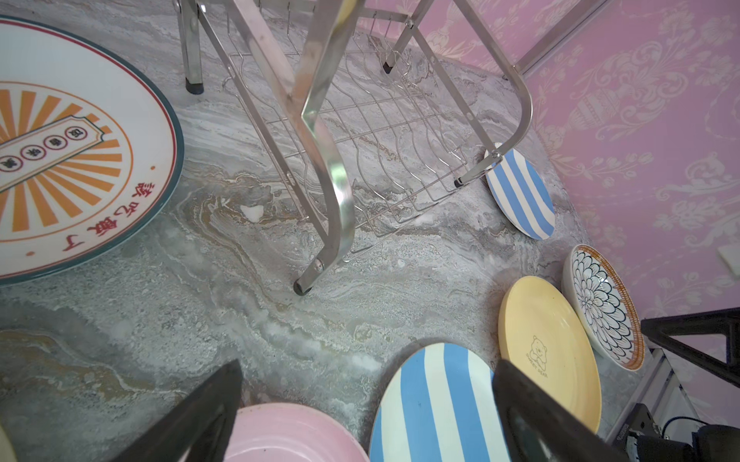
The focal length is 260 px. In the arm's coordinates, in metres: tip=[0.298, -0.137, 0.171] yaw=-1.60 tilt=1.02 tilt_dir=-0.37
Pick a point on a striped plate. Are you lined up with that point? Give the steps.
Striped plate: pixel (438, 422)
Where the gripper would land if it went straight down: (279, 369)
Error right in the picture ≈ 0.164 m
Error up in the picture ≈ -0.048 m
Picture right, in the arm's axes = (cos(yaw), sin(yaw)) = (cos(-1.60), sin(-1.60)) = (-0.029, -1.000)
Picture up, in the arm's axes = (-sin(yaw), cos(yaw)) = (1.000, -0.029)
Move = error right * picture right + error up * picture up = 0.164 * (-0.029, -1.000) + (-0.048) * (1.000, -0.029) = (-0.053, -0.163) m
Goal = tip + move = (0.298, -0.137) + (-0.053, -0.163) = (0.245, -0.300) m
Distance to move = sqrt((-0.053)^2 + (-0.163)^2) = 0.171 m
Lined up (within 0.02 m)? 0.171 >= 0.02, so no
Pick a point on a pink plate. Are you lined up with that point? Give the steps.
Pink plate: pixel (281, 432)
Where the gripper would land if it went straight down: (279, 369)
Error right in the picture ≈ 0.005 m
Error up in the picture ≈ -0.040 m
Picture right, in the arm's axes = (cos(yaw), sin(yaw)) = (cos(-1.60), sin(-1.60)) = (-0.029, -1.000)
Picture up, in the arm's axes = (-sin(yaw), cos(yaw)) = (1.000, -0.029)
Move = error right * picture right + error up * picture up = 0.005 * (-0.029, -1.000) + (-0.040) * (1.000, -0.029) = (-0.040, -0.004) m
Goal = tip + move = (0.298, -0.137) + (-0.040, -0.004) = (0.258, -0.141) m
Distance to move = sqrt((-0.040)^2 + (-0.004)^2) = 0.040 m
Lined up (within 0.02 m)? 0.040 >= 0.02, so no
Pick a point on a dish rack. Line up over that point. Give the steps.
Dish rack: pixel (353, 109)
Where the gripper would land if it went straight down: (279, 369)
Error right in the picture ≈ 0.061 m
Error up in the picture ≈ 0.319 m
Picture right, in the arm's axes = (cos(yaw), sin(yaw)) = (cos(-1.60), sin(-1.60)) = (-0.029, -1.000)
Picture up, in the arm's axes = (-sin(yaw), cos(yaw)) = (1.000, -0.029)
Move = error right * picture right + error up * picture up = 0.061 * (-0.029, -1.000) + 0.319 * (1.000, -0.029) = (0.317, -0.070) m
Goal = tip + move = (0.298, -0.137) + (0.317, -0.070) = (0.615, -0.207) m
Distance to move = sqrt(0.317^2 + (-0.070)^2) = 0.325 m
Lined up to begin with (within 0.02 m)? 0.325 >= 0.02, so no
